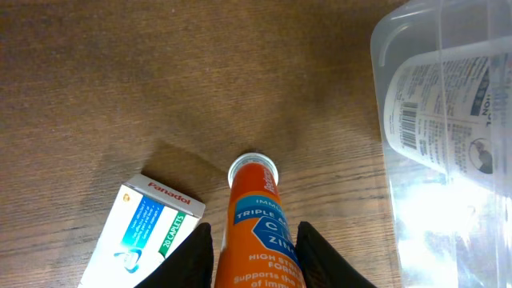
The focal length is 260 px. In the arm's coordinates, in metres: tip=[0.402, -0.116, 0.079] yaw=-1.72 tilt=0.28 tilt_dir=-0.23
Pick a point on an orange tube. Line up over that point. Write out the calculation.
Orange tube: at (258, 262)
Where the gripper would land: (253, 236)
Offset right in the image: about 0.001 m
Offset up in the image: about 0.005 m, ignoring height (the point only appears below the landing spot because of the viewpoint)
Image right, in the arm's axes = (cos(yaw), sin(yaw)) = (cos(-1.72), sin(-1.72)) = (-0.149, -0.989)
Image up, in the arm's axes = (-sin(yaw), cos(yaw)) = (0.989, -0.149)
Move = offset right * image right + offset up * image up = 0.001 * (-0.149, -0.989) + 0.005 * (0.989, -0.149) = (0.005, -0.002) m
New position = tip + move = (0.402, -0.116) + (0.005, -0.002) = (0.407, -0.118) m
Distance to move = sqrt(0.005^2 + (-0.002)^2) = 0.005 m
Lined up before moving (within 0.02 m)? 0.005 < 0.02, so yes
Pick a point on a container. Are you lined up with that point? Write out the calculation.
Container: at (442, 40)
Where the gripper would land: (253, 236)
Offset right in the image: about 0.082 m
Offset up in the image: about 0.076 m
Image right, in the arm's axes = (cos(yaw), sin(yaw)) = (cos(-1.72), sin(-1.72)) = (-0.149, -0.989)
Image up, in the arm's axes = (-sin(yaw), cos(yaw)) = (0.989, -0.149)
Move = offset right * image right + offset up * image up = 0.082 * (-0.149, -0.989) + 0.076 * (0.989, -0.149) = (0.063, -0.092) m
New position = tip + move = (0.402, -0.116) + (0.063, -0.092) = (0.465, -0.208) m
Distance to move = sqrt(0.063^2 + (-0.092)^2) = 0.112 m
Lined up (within 0.02 m)? 0.112 >= 0.02, so no
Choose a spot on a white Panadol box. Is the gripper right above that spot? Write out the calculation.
White Panadol box: at (155, 215)
Where the gripper would land: (253, 236)
Offset right in the image: about -0.059 m
Offset up in the image: about -0.021 m, ignoring height (the point only appears above the landing spot because of the viewpoint)
Image right, in the arm's axes = (cos(yaw), sin(yaw)) = (cos(-1.72), sin(-1.72)) = (-0.149, -0.989)
Image up, in the arm's axes = (-sin(yaw), cos(yaw)) = (0.989, -0.149)
Move = offset right * image right + offset up * image up = -0.059 * (-0.149, -0.989) + (-0.021) * (0.989, -0.149) = (-0.012, 0.061) m
New position = tip + move = (0.402, -0.116) + (-0.012, 0.061) = (0.390, -0.055) m
Distance to move = sqrt((-0.012)^2 + 0.061^2) = 0.062 m
Lined up (within 0.02 m)? 0.062 >= 0.02, so no
